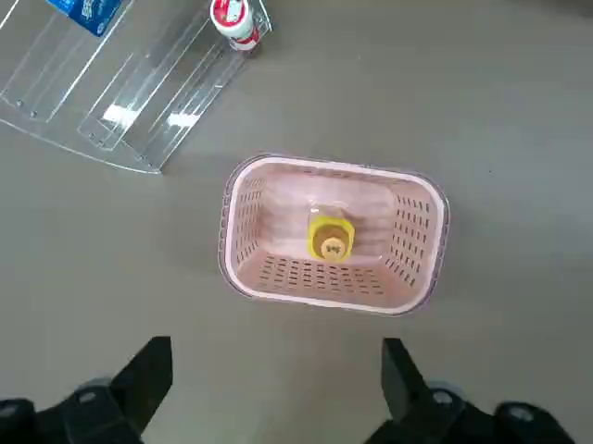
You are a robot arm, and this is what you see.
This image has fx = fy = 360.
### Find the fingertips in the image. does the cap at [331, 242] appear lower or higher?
In the image, the cap at [331, 242] appears higher than the fingertips.

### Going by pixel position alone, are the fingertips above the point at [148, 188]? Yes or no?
No.

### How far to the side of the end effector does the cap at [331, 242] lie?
My estimate is 4.3 cm right.

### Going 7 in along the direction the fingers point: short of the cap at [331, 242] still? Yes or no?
yes

